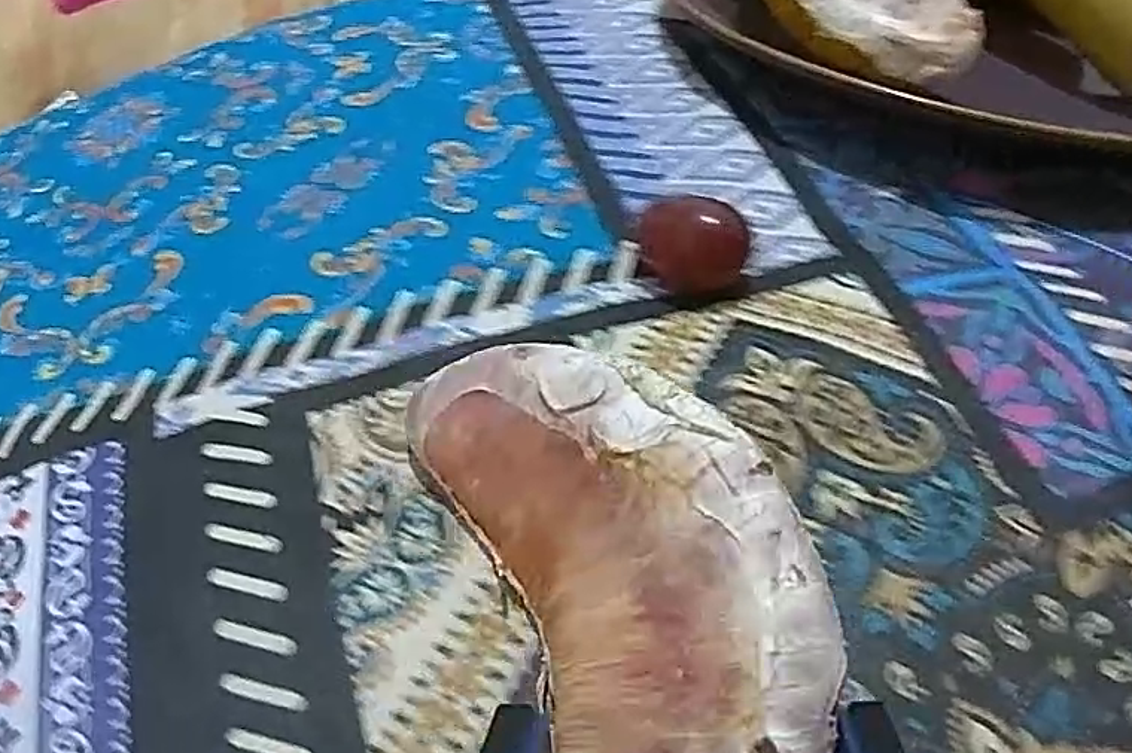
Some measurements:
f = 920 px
**If each were laid down on its own shelf, which would need the shorter shelf, the peeled pomelo wedge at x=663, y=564 or the small dark red fruit at x=696, y=241?**
the small dark red fruit

**If a gripper can open just wide enough to grasp the small dark red fruit at x=696, y=241, can it open wide enough to grasp the peeled pomelo wedge?**
no

**If someone denied that the small dark red fruit at x=696, y=241 is farther from the camera than the peeled pomelo wedge, would they be right or wrong?**
wrong

**Would an on-camera flash light the small dark red fruit at x=696, y=241 less strongly than the peeled pomelo wedge?**
yes

